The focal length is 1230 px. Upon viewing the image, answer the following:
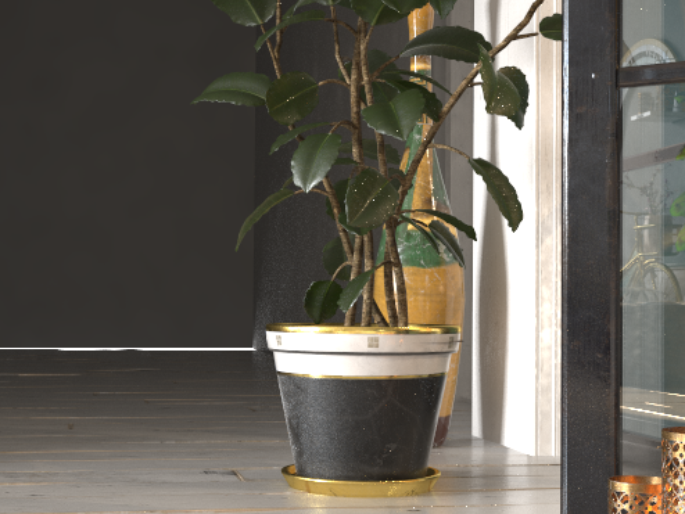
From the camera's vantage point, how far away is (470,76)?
216 centimetres

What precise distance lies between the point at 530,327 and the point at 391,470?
74 cm

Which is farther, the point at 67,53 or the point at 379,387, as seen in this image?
the point at 67,53

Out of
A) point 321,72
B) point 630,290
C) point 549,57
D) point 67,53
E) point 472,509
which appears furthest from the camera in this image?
point 67,53

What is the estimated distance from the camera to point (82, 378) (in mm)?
5167

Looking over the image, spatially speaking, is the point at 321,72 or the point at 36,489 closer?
the point at 36,489

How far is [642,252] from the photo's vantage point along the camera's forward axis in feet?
5.70

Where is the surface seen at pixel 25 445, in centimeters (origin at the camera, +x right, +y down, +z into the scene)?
(-72, 43, 278)

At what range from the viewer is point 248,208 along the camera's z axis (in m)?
8.70

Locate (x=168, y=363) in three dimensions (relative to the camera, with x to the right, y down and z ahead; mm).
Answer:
(-925, 567, 6480)

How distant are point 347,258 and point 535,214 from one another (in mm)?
511

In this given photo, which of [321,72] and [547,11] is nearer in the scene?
[547,11]

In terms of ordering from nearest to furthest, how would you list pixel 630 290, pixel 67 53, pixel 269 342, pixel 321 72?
pixel 630 290 → pixel 269 342 → pixel 321 72 → pixel 67 53

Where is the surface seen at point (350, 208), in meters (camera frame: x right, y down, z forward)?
(0.01, -0.08, 2.09)

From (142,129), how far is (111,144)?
9.4 inches

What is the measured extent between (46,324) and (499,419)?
5.94m

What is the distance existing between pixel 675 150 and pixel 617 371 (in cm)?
32

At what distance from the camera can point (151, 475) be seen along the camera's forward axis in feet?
7.65

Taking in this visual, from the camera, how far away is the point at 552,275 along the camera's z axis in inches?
108

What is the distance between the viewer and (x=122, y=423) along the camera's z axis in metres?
3.33

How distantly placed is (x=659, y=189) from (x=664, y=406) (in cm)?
30

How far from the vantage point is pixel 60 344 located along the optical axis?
839 cm

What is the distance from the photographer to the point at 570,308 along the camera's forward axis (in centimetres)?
178
